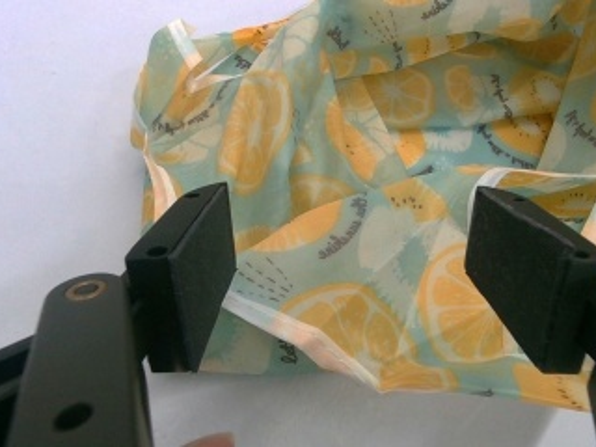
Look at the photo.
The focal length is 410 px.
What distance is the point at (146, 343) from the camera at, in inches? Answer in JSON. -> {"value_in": 3.0}
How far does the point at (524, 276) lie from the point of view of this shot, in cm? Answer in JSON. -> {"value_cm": 8.3}
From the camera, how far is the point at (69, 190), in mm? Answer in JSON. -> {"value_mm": 188}
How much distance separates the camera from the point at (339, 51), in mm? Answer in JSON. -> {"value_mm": 183}
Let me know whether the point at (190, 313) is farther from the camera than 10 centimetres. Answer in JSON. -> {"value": false}
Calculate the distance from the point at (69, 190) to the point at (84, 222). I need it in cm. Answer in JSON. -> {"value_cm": 1.9}
